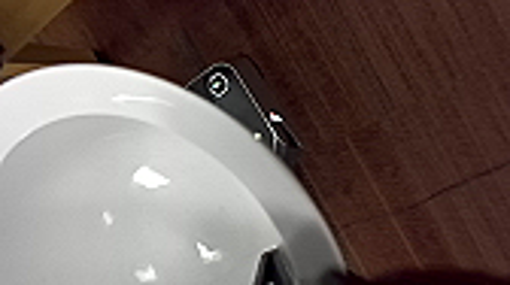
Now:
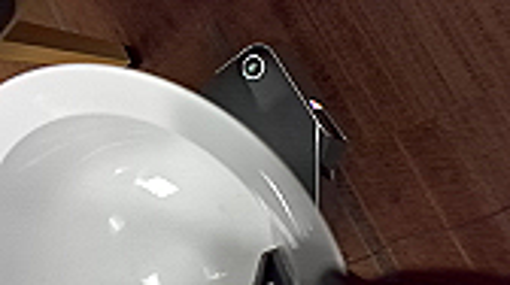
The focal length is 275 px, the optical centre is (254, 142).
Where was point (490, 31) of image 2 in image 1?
[421, 48]
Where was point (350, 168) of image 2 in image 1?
[309, 165]
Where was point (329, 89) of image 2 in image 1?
[290, 95]
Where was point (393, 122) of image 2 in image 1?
[344, 125]
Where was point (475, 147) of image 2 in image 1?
[410, 146]
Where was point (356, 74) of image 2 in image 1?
[313, 82]
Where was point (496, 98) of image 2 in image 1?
[426, 105]
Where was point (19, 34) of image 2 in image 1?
out of view
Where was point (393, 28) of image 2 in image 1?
[343, 43]
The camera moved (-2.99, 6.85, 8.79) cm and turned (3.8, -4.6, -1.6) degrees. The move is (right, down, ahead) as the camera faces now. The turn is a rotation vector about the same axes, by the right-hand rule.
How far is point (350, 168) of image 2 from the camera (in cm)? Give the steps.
In image 1: (309, 165)
Lens distortion: small
Corrected for the turn = (309, 165) rotated by (-3.8, 4.6, 1.6) degrees = (332, 186)
Disparity in x = 332 - 350 = -18 px
Pixels from centre = 332 - 254 = 78 px
Depth = (focal length · move right - pixels from centre · move ahead) / disparity = (275 · (-2.99) - 78 · 8.79) / (-18) = (-822.25 - 685.62) / (-18) = -1507.87 / (-18) = 83.8 cm
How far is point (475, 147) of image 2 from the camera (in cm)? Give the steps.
In image 1: (410, 146)
Lens distortion: small
Corrected for the turn = (410, 146) rotated by (-3.8, 4.6, 1.6) degrees = (441, 170)
Disparity in x = 441 - 475 = -34 px
Pixels from centre = 441 - 254 = 187 px
Depth = (focal length · move right - pixels from centre · move ahead) / disparity = (275 · (-2.99) - 187 · 8.79) / (-34) = (-822.25 - 1643.73) / (-34) = -2465.98 / (-34) = 72.5 cm
